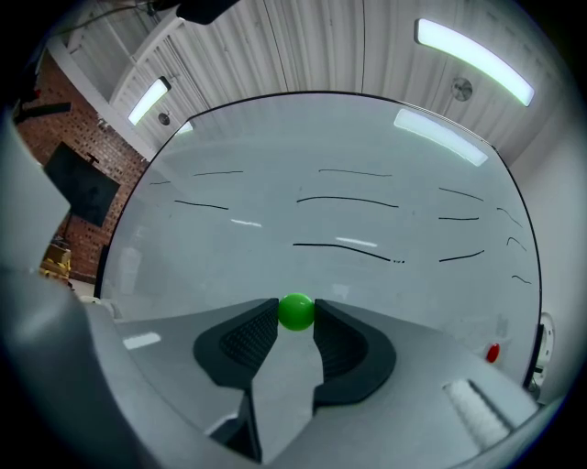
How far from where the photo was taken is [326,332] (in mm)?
86

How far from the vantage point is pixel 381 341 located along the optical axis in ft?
0.161

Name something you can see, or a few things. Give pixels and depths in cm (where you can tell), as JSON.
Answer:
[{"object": "whiteboard", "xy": [330, 211]}, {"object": "small round green magnet", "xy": [295, 311], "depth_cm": 10.2}, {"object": "red magnet", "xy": [492, 353]}]

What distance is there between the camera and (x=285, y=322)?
10.1 cm
